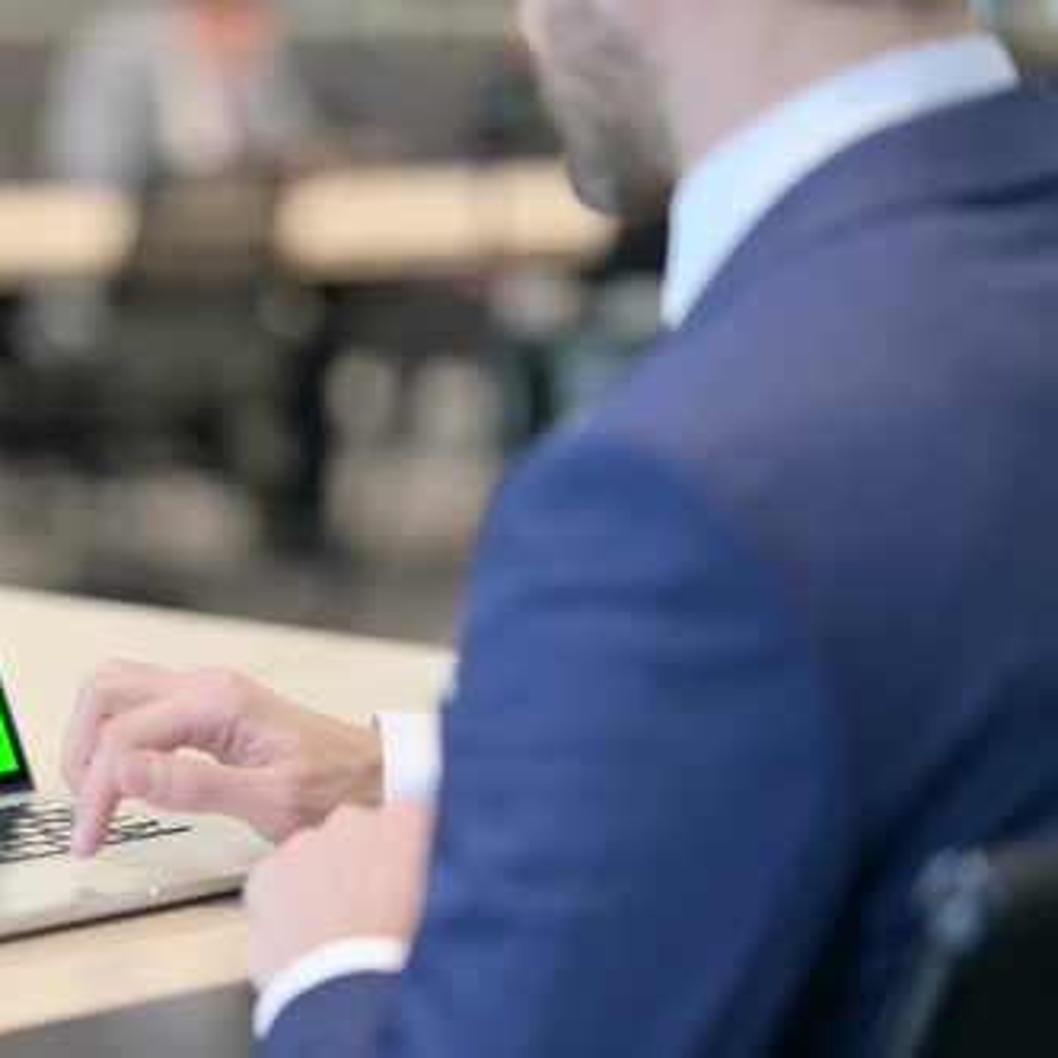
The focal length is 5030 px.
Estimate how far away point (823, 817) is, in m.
1.769
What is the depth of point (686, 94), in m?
1.942
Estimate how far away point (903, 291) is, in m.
1.866
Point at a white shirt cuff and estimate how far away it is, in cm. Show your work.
Location: (326, 970)
Endpoints: (256, 1005), (403, 941)
Apparent span = √((403 − 256)² + (1005 − 941)²) = 160 px
Real span ≈ 6.2 cm
Depth = focal length × real span ÷ apparent span = 5030 × 6.2 ÷ 160 = 194.9 cm
